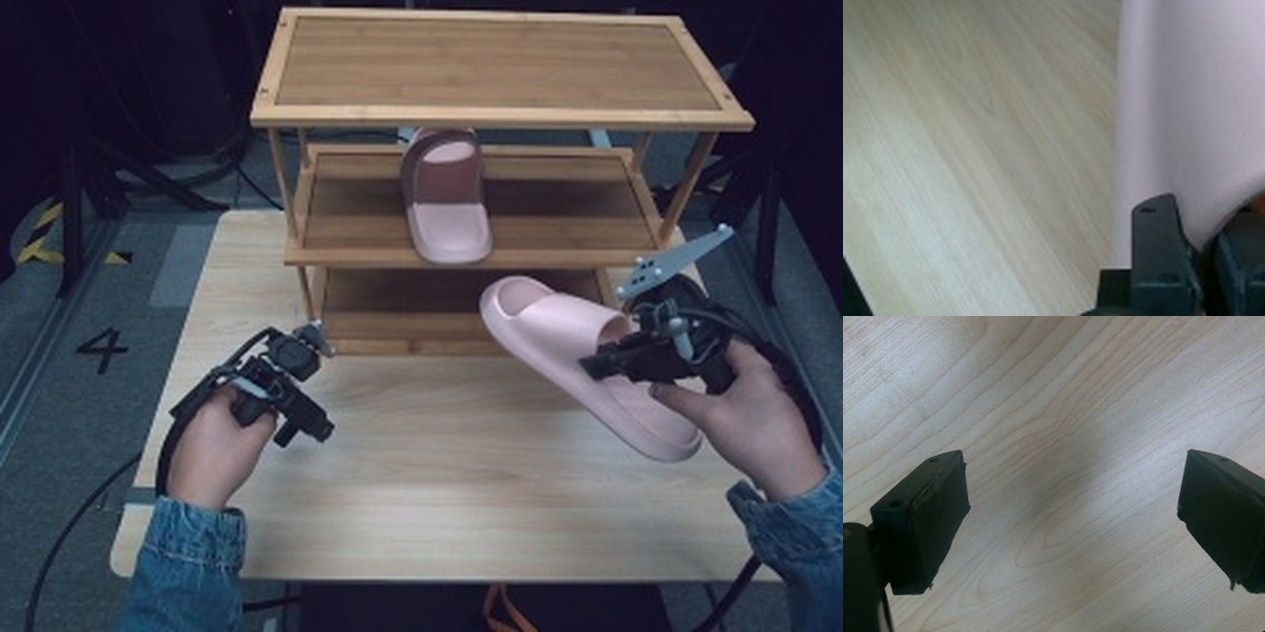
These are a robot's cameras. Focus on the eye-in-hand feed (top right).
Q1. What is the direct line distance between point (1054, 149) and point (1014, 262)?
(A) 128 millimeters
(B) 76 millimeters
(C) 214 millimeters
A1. (B)

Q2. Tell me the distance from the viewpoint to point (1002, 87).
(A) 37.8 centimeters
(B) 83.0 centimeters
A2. (A)

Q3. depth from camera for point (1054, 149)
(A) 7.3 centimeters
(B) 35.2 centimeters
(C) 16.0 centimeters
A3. (B)

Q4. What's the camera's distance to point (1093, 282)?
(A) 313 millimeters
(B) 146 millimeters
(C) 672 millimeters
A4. (A)

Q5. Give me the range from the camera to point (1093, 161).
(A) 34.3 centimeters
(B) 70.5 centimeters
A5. (A)

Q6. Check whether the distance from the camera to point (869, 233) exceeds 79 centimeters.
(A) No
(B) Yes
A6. (A)

